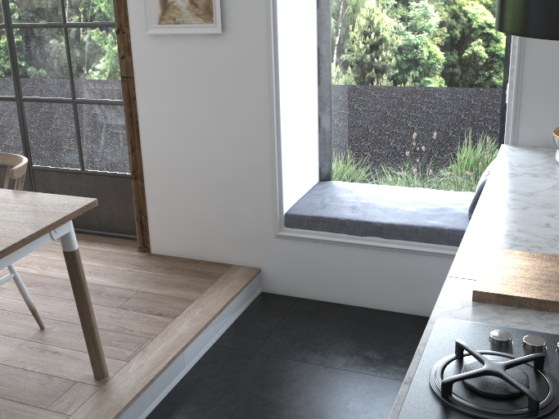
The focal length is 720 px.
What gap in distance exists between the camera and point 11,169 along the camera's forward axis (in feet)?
9.58

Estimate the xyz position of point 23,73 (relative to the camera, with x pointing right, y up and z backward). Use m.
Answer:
(-1.53, 0.81, -4.22)

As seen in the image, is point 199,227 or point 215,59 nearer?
point 215,59

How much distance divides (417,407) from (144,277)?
2.60 m

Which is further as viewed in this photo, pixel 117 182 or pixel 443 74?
pixel 117 182

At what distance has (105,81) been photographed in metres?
4.03

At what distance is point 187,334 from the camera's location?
3223 mm

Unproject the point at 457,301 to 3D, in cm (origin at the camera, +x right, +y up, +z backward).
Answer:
(44, -23, -183)

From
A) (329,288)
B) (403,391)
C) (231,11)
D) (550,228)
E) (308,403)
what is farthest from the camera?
(329,288)

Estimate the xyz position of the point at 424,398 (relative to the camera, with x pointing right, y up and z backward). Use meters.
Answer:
(0.28, -0.37, -1.43)

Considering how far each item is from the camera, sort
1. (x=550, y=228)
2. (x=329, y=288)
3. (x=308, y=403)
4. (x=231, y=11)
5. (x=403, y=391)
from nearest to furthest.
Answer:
1. (x=403, y=391)
2. (x=550, y=228)
3. (x=308, y=403)
4. (x=231, y=11)
5. (x=329, y=288)

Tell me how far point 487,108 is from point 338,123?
2.62 feet

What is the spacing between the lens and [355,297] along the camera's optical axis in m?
3.73

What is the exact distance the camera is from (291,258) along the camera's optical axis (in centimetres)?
379

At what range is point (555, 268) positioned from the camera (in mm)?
1928

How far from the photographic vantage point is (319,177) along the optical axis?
13.9ft

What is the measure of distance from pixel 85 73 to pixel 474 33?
211 centimetres

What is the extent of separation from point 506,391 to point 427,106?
2648 mm

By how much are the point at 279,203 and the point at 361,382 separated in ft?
3.44

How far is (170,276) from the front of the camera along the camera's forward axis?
3813 millimetres

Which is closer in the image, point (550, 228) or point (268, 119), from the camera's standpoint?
point (550, 228)

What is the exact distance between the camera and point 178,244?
403 centimetres

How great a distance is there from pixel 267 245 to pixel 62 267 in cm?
116
